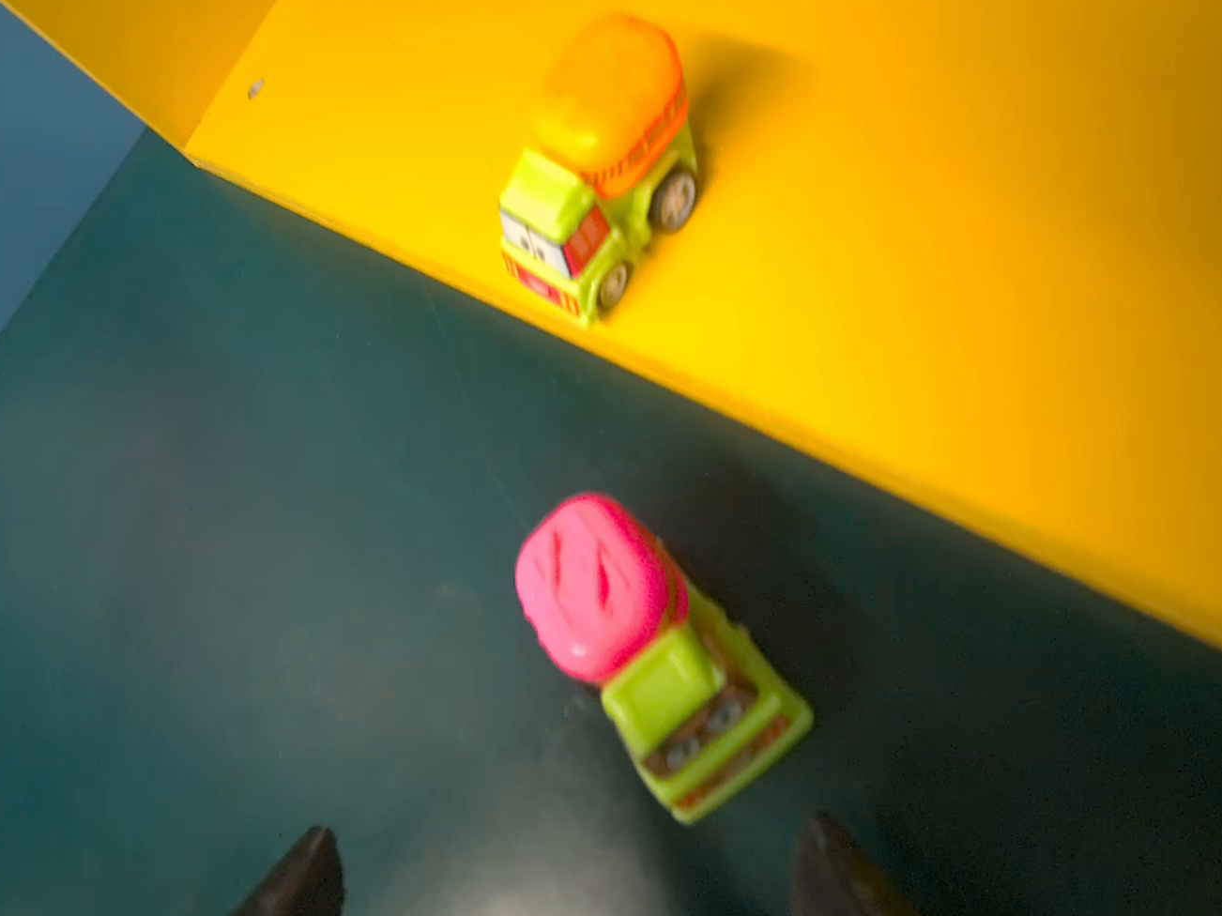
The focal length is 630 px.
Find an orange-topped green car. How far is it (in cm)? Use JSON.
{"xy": [604, 171], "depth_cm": 12.7}
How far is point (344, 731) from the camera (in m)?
0.163
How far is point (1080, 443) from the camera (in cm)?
10.1
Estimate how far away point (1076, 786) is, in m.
0.096
